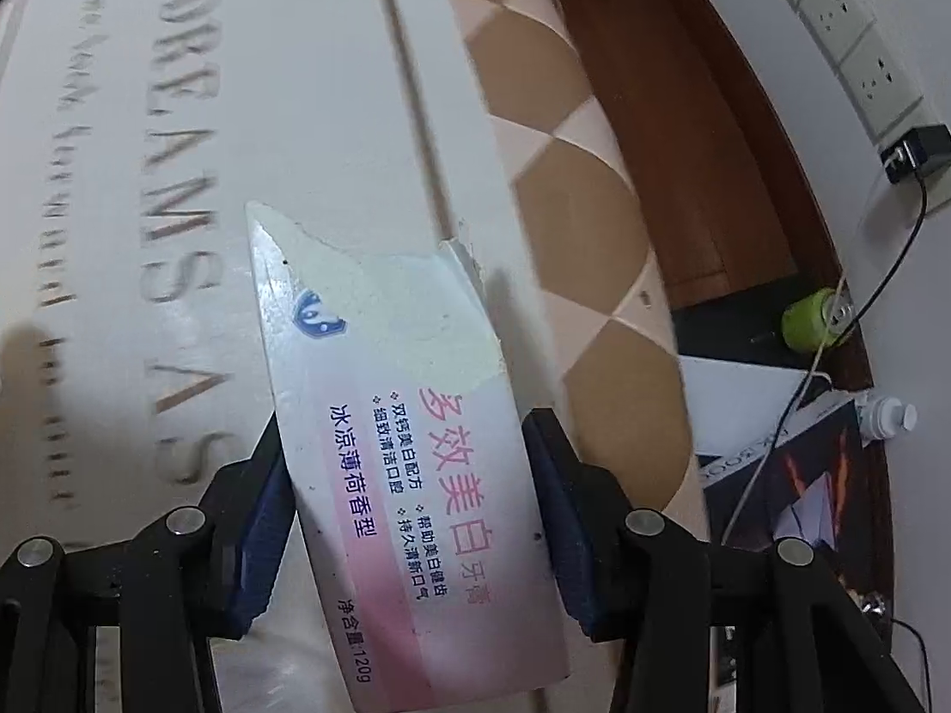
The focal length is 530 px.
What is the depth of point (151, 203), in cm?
17.1
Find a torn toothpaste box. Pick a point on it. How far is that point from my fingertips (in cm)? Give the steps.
Where the fingertips would meet: at (418, 429), depth: about 12.9 cm
Torn toothpaste box: at (417, 473), depth: about 8.8 cm
Ahead = object depth - fingertip depth = 8.8 - 12.9 = -4.1 cm
Right of the fingertips: about 0.0 cm
Down from the fingertips: about -0.4 cm
Straight-line distance = sqrt(ahead^2 + right^2 + down^2) = sqrt((-4.1)^2 + 0.0^2 + (-0.4)^2) = 4.1 cm
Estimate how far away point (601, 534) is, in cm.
7.1
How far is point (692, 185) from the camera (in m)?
0.599
